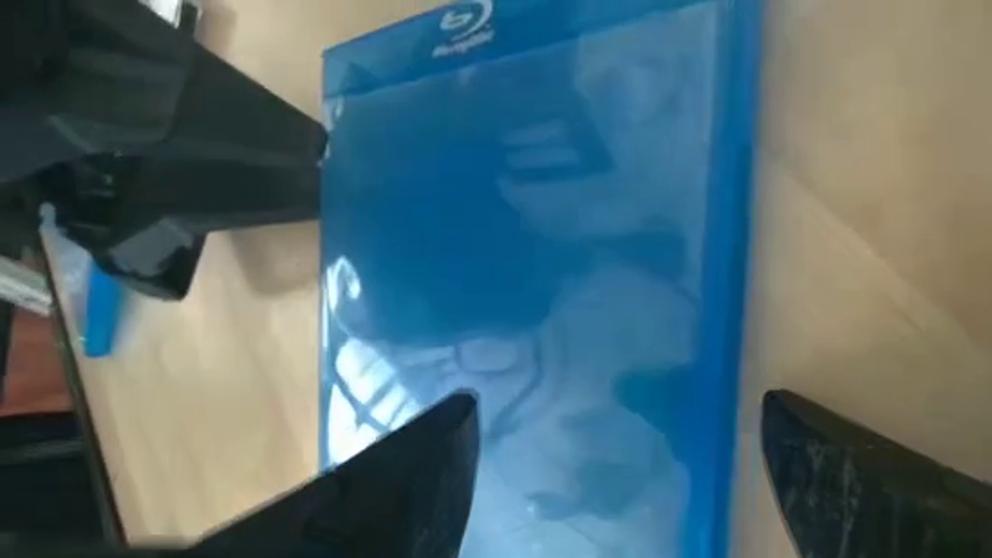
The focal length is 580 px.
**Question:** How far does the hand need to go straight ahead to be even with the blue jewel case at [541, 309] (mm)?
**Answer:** Roughly 21 mm.

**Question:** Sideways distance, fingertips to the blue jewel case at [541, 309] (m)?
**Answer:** Left 0.018 m.

